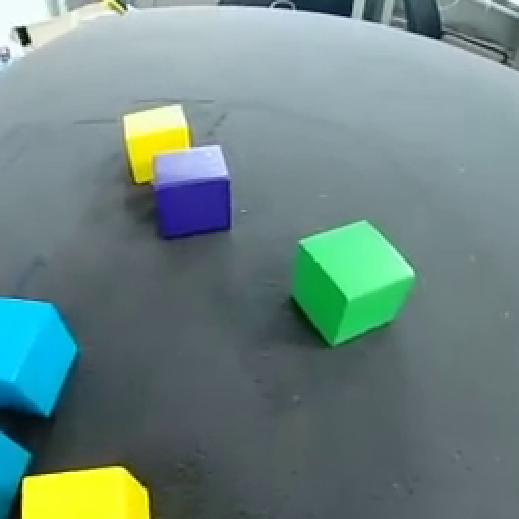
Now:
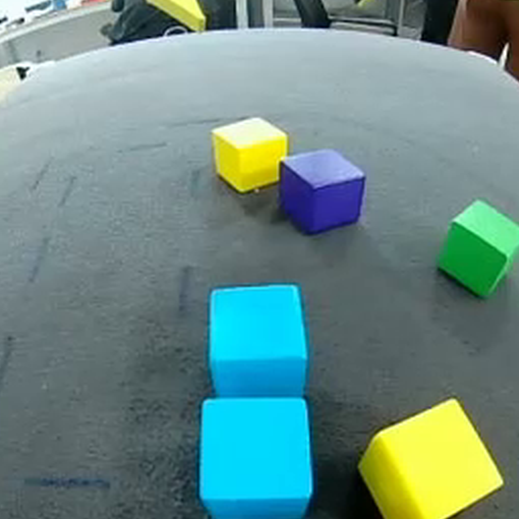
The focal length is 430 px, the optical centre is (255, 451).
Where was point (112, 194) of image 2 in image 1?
[37, 169]
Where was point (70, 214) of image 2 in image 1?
out of view
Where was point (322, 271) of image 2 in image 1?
[147, 282]
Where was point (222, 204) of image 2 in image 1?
[112, 193]
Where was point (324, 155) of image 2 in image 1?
[202, 152]
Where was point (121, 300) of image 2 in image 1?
out of view
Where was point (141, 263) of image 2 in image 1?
[11, 248]
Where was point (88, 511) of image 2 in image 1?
out of view
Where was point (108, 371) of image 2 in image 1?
out of view
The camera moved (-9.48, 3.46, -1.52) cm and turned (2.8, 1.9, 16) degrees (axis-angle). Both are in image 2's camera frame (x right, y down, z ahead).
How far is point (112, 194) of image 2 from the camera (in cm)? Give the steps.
Same point in image 1: (37, 169)
Lens distortion: too large to triangulate
Depth ≈ 21.1 cm
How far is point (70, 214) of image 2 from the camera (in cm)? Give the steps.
Same point in image 1: out of view, so can't triangulate
Depth ≈ 20.7 cm
